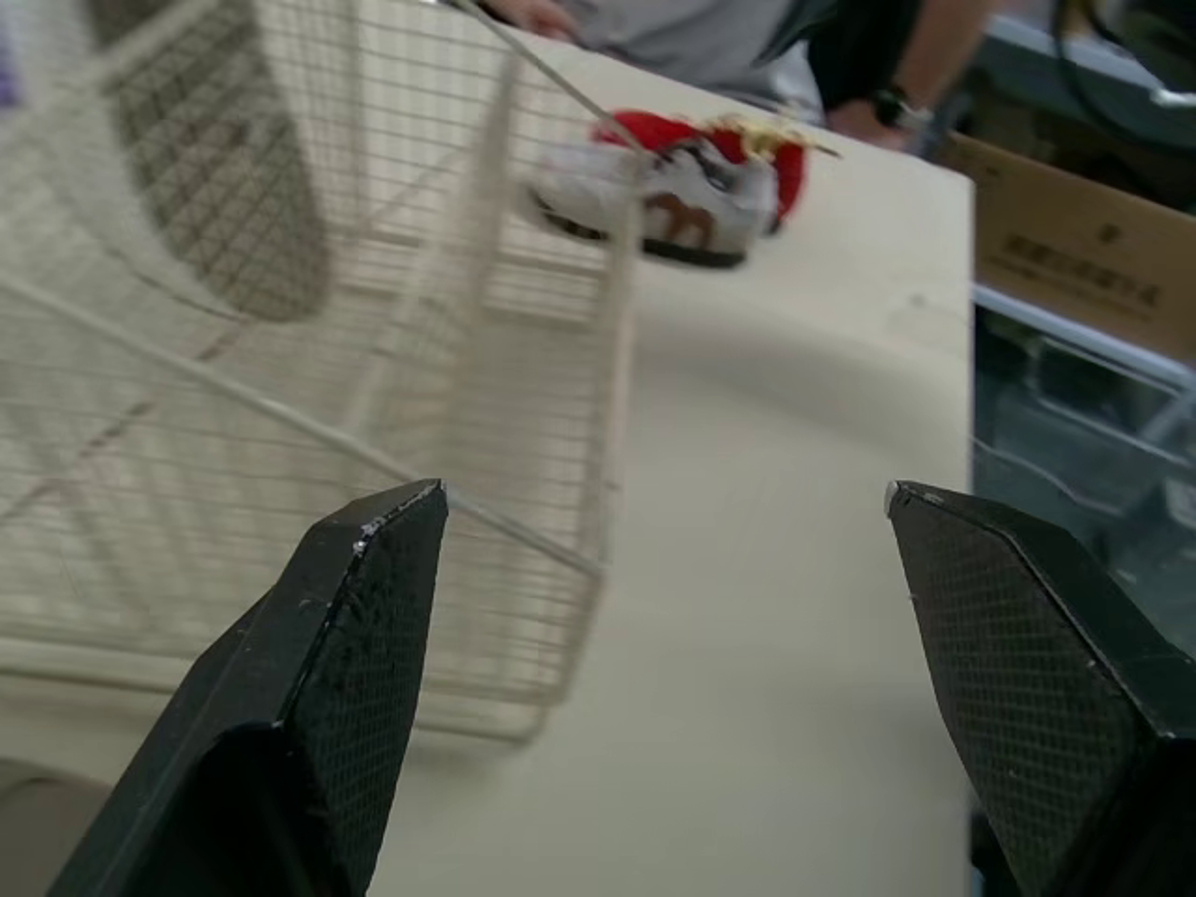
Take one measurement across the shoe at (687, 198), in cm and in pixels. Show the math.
Real size ~ 15.8 cm
Edges: (543, 163), (775, 220)
Size in the image = sqrt((775 - 543)**2 + (220 - 163)**2) = 239 px
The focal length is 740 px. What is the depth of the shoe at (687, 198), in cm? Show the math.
Depth = focal length * real size / size in the image = 740 * 15.8 / 239 = 48.9 cm
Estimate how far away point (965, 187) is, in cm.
68.2
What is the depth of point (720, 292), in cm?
47.9
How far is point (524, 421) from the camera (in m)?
0.360
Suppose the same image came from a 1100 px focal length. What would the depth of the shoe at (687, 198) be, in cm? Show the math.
Depth = focal length * real size / size in the image = 1100 * 15.8 / 239 = 72.7 cm
